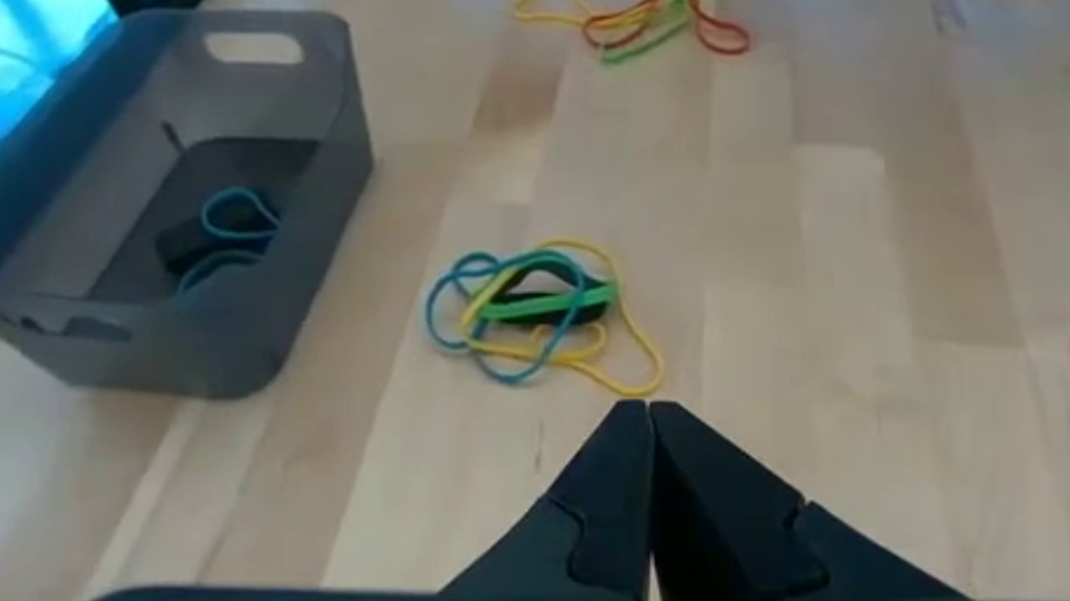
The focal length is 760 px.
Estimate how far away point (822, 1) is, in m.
0.517
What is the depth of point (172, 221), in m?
0.420
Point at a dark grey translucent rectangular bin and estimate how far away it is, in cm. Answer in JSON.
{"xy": [205, 104], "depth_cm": 44.8}
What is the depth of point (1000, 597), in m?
0.272
